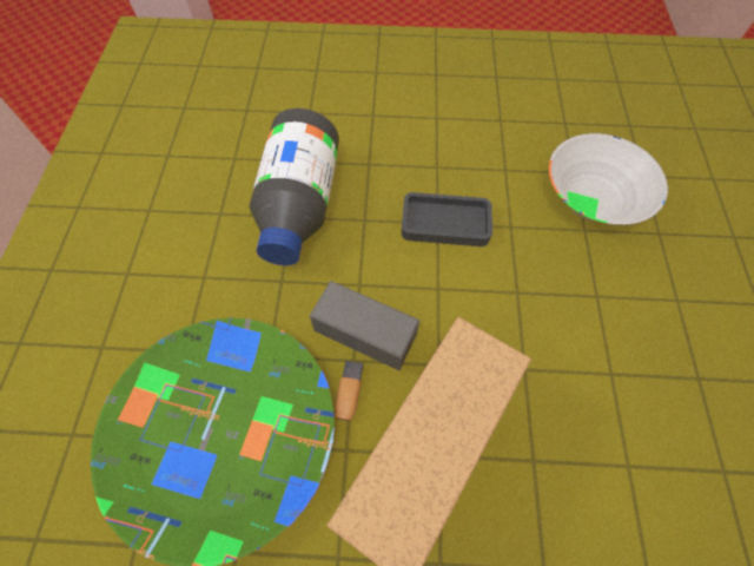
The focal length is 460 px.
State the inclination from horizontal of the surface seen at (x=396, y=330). about 0 deg
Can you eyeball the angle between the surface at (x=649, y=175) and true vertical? about 38 deg
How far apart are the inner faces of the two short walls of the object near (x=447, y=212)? about 6cm
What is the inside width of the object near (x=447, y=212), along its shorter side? about 3cm
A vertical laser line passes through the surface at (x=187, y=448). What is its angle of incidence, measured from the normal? about 0 deg
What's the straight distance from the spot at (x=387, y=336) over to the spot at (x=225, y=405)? about 11cm
